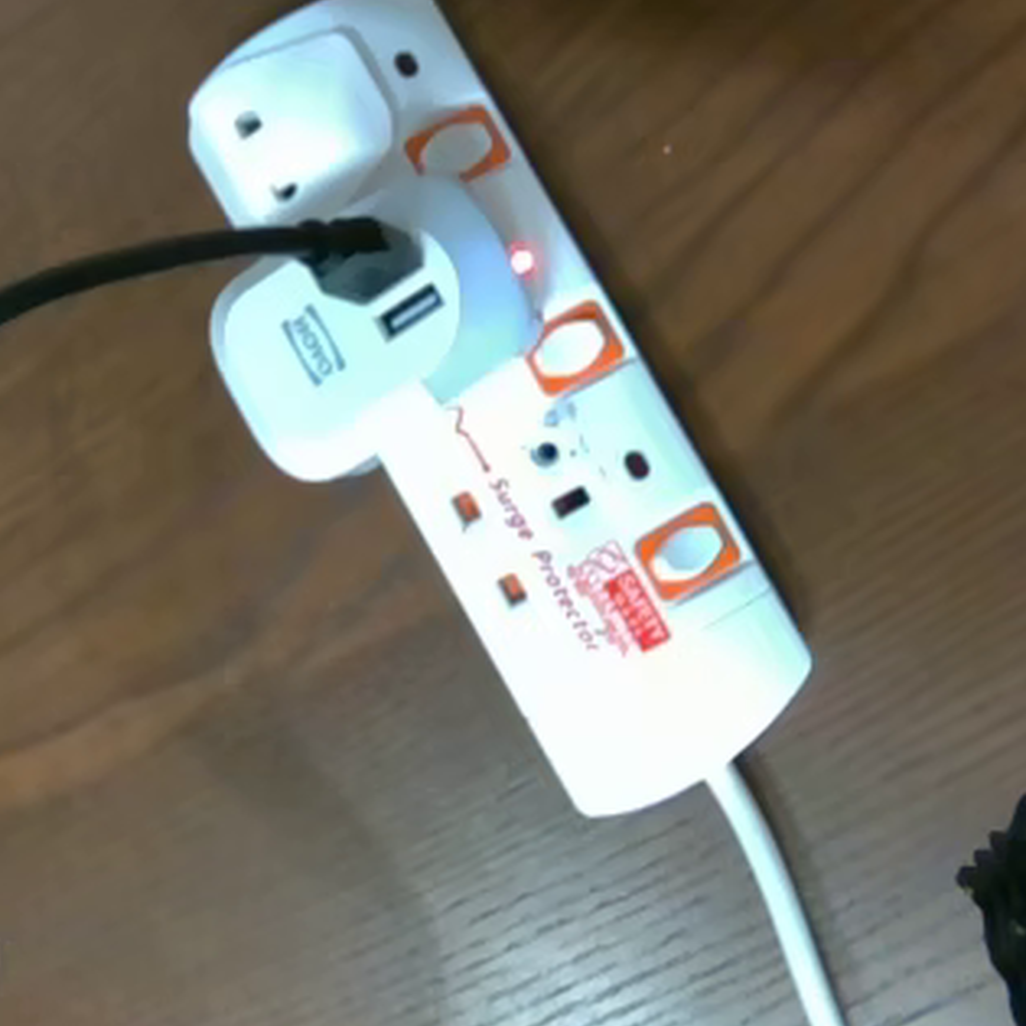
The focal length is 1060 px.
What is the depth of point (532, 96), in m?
0.267
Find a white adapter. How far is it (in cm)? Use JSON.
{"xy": [467, 376], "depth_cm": 22.1}
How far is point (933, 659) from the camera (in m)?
0.255
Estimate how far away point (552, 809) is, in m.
0.280
